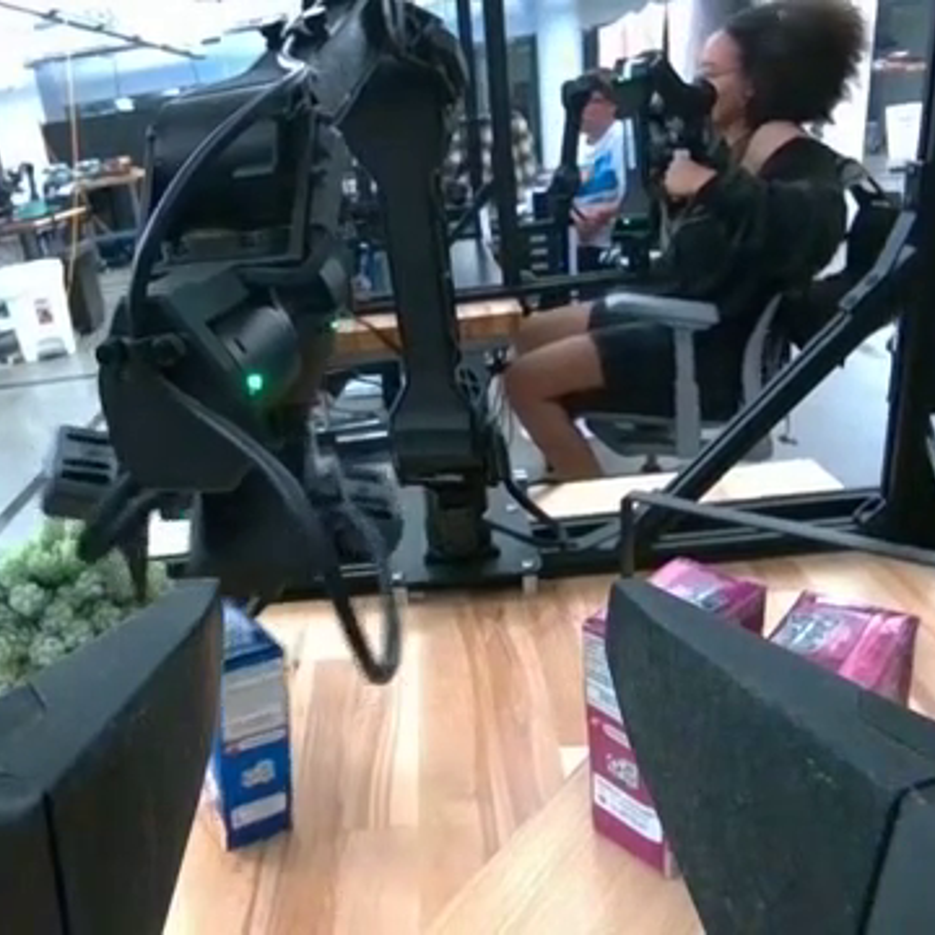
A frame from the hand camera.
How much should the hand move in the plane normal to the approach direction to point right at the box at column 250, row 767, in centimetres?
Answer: 6.7 centimetres left; 25.7 centimetres down.
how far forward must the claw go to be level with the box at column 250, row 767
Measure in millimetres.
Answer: 286 millimetres.
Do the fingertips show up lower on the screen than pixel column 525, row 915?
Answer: No.
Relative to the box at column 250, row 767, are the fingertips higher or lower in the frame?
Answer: Higher.
